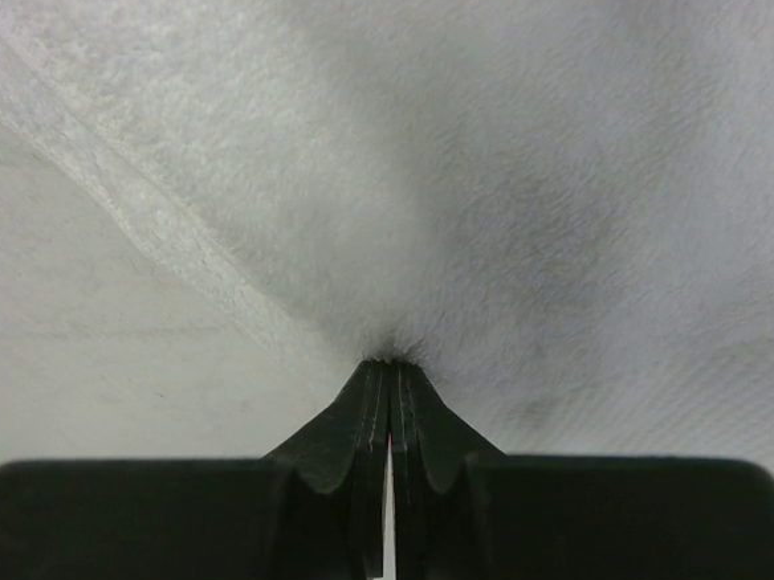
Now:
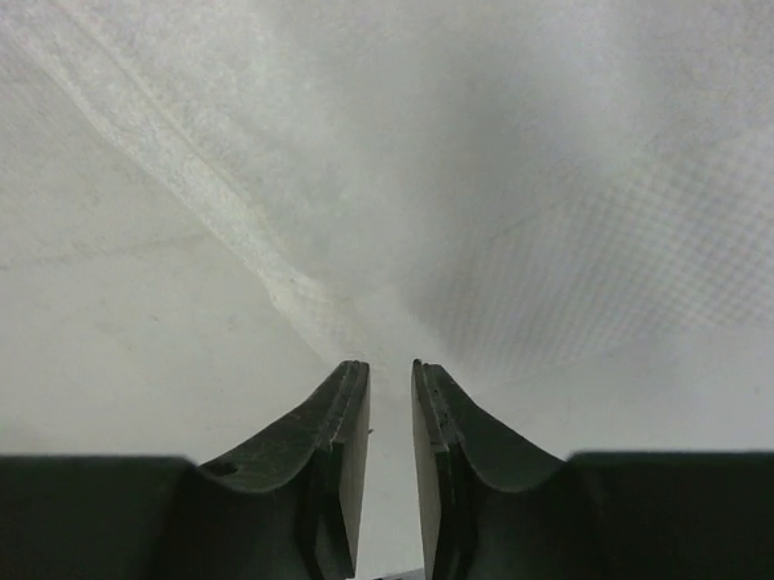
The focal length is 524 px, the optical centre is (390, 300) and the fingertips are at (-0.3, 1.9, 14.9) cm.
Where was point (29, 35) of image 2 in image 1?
[20, 120]
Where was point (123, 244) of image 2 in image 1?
[128, 328]
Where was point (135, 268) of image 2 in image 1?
[140, 350]
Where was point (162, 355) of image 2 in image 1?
[167, 426]
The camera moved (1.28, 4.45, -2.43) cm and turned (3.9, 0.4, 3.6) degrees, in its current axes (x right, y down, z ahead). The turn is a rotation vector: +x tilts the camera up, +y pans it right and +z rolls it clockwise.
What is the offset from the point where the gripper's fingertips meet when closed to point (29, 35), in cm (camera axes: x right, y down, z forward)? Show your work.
Same point in image 1: (20, 120)
Lens distortion: small
Without the rotation = (20, 120) rotated by (-3.9, -0.4, -3.6) degrees = (12, 181)
Parallax in y = 181 - 35 = 146 px
Pixels from centre = 181 - 300 = -119 px
Depth = (focal length * move down - pixels from centre * move ahead) / parallax = (524 * 4.45 - (-119) * (-2.43)) / 146 = (2331.8 - 289.17) / 146 = 2042.63 / 146 = 14.0 cm
Right of the camera: about -9.8 cm
Down from the camera: about -7.2 cm
From the fingertips = (right, down, depth) - fingertips = (-9.8, -7.2, 14.0) - (-0.3, 1.9, 14.9) = (-9.5, -9.1, -0.9) cm
Between the fingers? no
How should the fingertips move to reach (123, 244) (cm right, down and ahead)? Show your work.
Same point in image 1: (128, 328)
Lens distortion: small
Without the rotation = (128, 328) rotated by (-3.9, -0.4, -3.6) degrees = (125, 381)
Parallax in y = 381 - 244 = 137 px
Pixels from centre = 381 - 300 = 81 px
Depth = (focal length * move down - pixels from centre * move ahead) / parallax = (524 * 4.45 - 81 * (-2.43)) / 137 = (2331.8 - (-196.83)) / 137 = 2528.63 / 137 = 18.5 cm
Right of the camera = (x - centre x) * depth / focal length = (123 - 390) * 18.5 / 524 = -9.4 cm
Down from the camera = (y - centre y) * depth / focal length = (244 - 300) * 18.5 / 524 = -2.0 cm
From the fingertips = (right, down, depth) - fingertips = (-9.4, -2.0, 18.5) - (-0.3, 1.9, 14.9) = (-9.1, -3.9, 3.6) cm
Between the fingers? no
